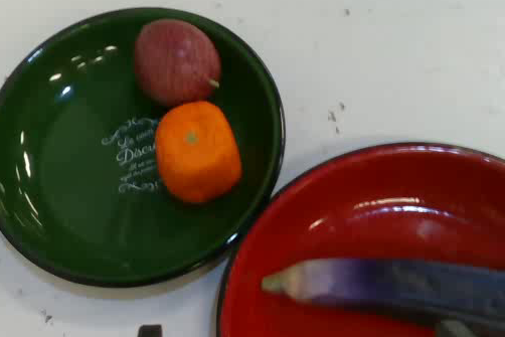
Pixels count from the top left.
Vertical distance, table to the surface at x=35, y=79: 2.1 cm
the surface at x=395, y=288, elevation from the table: 3.2 cm
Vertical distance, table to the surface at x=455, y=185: 1.6 cm
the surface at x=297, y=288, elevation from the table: 2.4 cm
